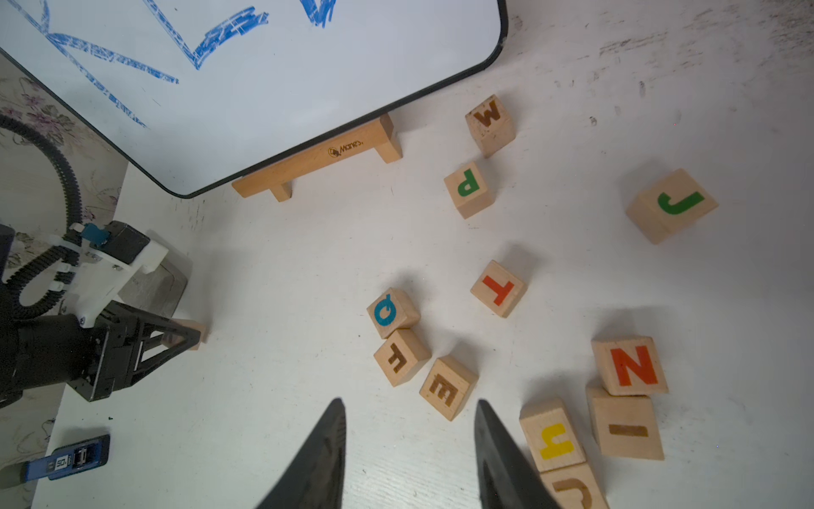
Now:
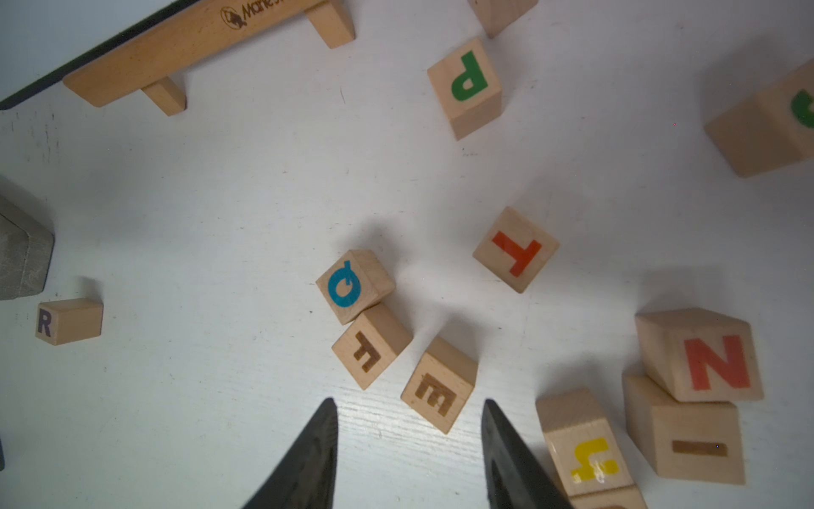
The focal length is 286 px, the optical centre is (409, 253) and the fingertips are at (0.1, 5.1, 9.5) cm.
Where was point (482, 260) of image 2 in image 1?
[476, 295]
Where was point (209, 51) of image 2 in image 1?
[317, 168]
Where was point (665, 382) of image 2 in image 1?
[605, 383]
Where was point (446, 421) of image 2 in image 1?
[450, 410]
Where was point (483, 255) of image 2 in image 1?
[476, 291]
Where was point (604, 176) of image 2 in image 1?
[561, 242]
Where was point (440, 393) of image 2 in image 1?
[447, 388]
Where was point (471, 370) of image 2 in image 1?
[472, 378]
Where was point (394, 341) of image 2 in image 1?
[417, 351]
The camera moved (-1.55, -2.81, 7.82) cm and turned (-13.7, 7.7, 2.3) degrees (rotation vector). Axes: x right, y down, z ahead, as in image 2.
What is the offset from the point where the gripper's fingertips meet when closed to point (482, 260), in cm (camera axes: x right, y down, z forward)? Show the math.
In image 1: (476, 295)
Lens distortion: small
Without the rotation = (476, 295) rotated by (13.7, -7.7, -2.3) degrees = (436, 224)
Disparity in x = 436 - 482 = -46 px
Pixels from centre = 436 - 409 = 27 px
Depth = (focal length × move right - pixels from centre × move ahead) / disparity = (286 × (-1.55) - 27 × 7.82) / (-46) = (-443.3 - 211.14) / (-46) = -654.44 / (-46) = 14.2 cm
Right of the camera = (x - centre x) × depth / focal length = (482 - 409) × 14.2 / 286 = 3.6 cm
Down from the camera = (y - centre y) × depth / focal length = (260 - 253) × 14.2 / 286 = 0.3 cm
From the fingertips = (right, down, depth) - fingertips = (3.6, 0.3, 14.2) - (0.1, 5.1, 9.5) = (3.5, -4.8, 4.7) cm
Between the fingers? no
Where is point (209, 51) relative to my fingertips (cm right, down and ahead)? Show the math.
In image 1: (317, 168)
Lens distortion: small
Without the rotation = (317, 168) rotated by (13.7, -7.7, -2.3) degrees = (253, 84)
Disparity in x = 253 - 209 = 44 px
Pixels from centre = 253 - 409 = -156 px
Depth = (focal length × move right - pixels from centre × move ahead) / disparity = (286 × (-1.55) - (-156) × 7.82) / 44 = (-443.3 - (-1219.92)) / 44 = 776.62 / 44 = 17.7 cm
Right of the camera ≈ -12.4 cm
Down from the camera ≈ -11.6 cm
From the fingertips = (right, down, depth) - fingertips = (-12.4, -11.6, 17.7) - (0.1, 5.1, 9.5) = (-12.5, -16.7, 8.2) cm
Between the fingers? no
